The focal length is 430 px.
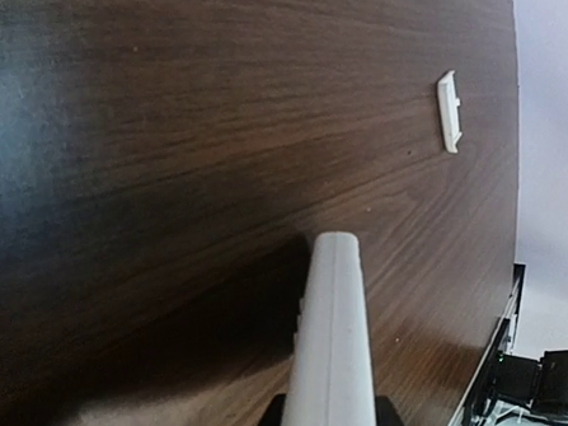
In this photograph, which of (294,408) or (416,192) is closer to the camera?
(294,408)

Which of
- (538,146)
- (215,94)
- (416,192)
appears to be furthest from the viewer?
(538,146)

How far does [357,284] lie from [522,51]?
1.890 feet

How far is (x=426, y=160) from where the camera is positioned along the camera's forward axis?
0.247 meters

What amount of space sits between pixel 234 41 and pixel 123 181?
0.054m

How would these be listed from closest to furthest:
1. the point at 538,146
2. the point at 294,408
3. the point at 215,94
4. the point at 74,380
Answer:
the point at 294,408, the point at 74,380, the point at 215,94, the point at 538,146

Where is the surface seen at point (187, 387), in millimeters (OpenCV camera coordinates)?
(-30, 52, 120)

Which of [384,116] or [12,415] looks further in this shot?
[384,116]

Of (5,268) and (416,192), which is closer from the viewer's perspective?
(5,268)

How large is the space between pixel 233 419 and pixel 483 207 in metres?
0.332

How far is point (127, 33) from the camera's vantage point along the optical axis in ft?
0.306

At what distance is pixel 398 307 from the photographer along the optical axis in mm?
236

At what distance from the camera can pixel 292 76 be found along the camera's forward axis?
143 mm

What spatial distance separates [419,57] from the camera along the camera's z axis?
228 mm

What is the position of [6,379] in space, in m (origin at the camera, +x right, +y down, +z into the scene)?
(-0.063, 0.037, 0.078)

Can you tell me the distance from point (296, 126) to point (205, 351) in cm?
8.1

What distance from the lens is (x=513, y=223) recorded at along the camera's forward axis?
540mm

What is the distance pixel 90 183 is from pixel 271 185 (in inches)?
2.51

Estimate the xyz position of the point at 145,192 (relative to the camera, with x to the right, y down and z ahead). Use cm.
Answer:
(-3.5, -0.5, 10.5)

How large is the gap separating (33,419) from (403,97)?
212 mm

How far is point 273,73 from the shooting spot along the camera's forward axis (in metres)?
0.135

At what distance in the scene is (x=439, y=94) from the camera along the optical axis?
0.252 metres

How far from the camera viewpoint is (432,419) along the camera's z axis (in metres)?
0.332
